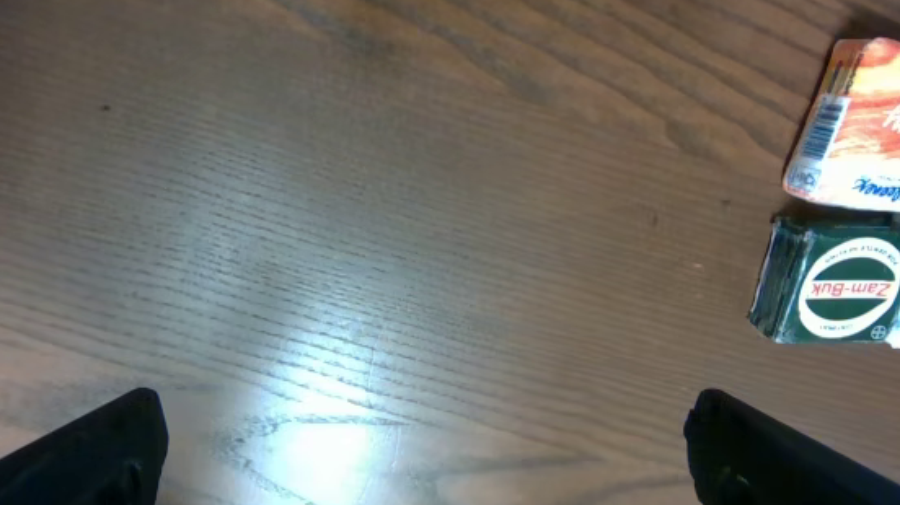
How far does the orange pack at (871, 126) sit from the gripper fingertips?
Answer:
The gap between the jaw tips and the orange pack at (871, 126) is about 25.9 cm.
